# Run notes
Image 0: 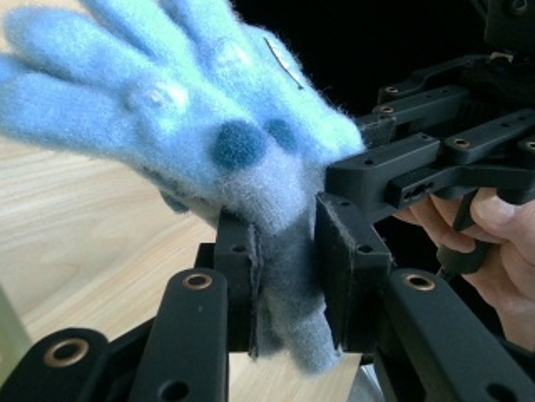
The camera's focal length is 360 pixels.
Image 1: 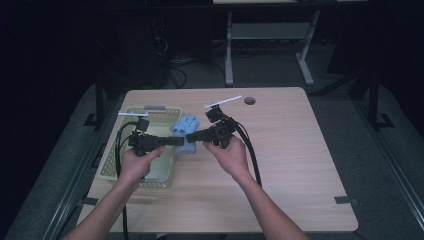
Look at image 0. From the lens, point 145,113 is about 3.2 inches away.
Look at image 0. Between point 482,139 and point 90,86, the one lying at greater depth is point 482,139.
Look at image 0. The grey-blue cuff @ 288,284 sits 3.4 inches from the camera.
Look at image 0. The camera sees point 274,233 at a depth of 3.3 inches.
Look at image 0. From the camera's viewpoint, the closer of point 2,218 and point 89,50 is point 89,50.
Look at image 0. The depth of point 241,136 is 3.4 inches.
